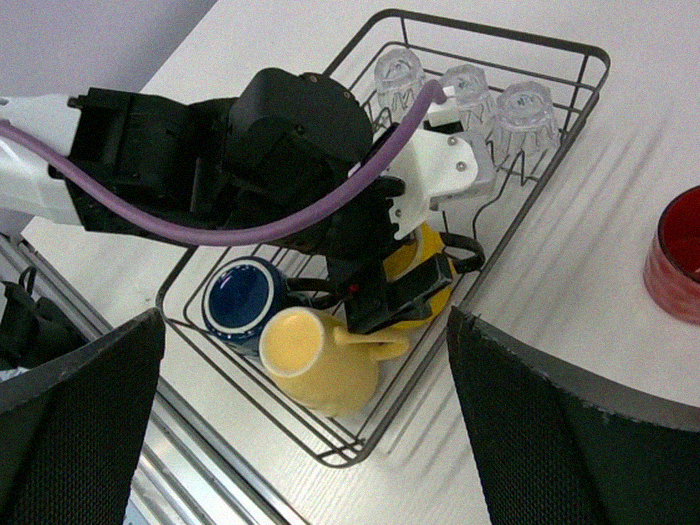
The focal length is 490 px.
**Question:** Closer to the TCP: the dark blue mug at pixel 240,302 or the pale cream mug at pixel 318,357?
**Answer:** pale cream mug

